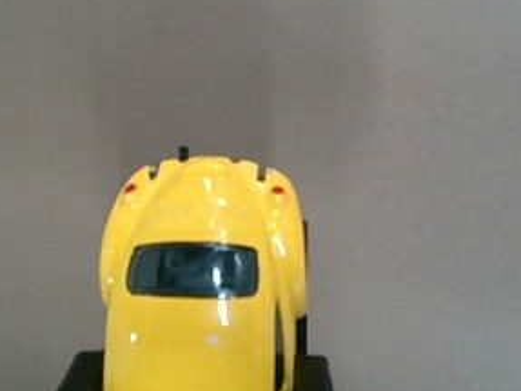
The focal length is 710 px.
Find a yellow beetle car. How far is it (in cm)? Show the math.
Position in the image: (204, 259)
Opposite edges: (106, 360), (293, 360)
Size in pixels = 293 - 106 = 187 px
True size ~ 3.8 cm
Distance from the camera = focal length * true size / size in pixels = 710 * 3.8 / 187 = 14.4 cm
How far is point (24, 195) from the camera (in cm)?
23.6
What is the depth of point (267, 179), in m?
0.158
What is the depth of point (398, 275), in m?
0.219
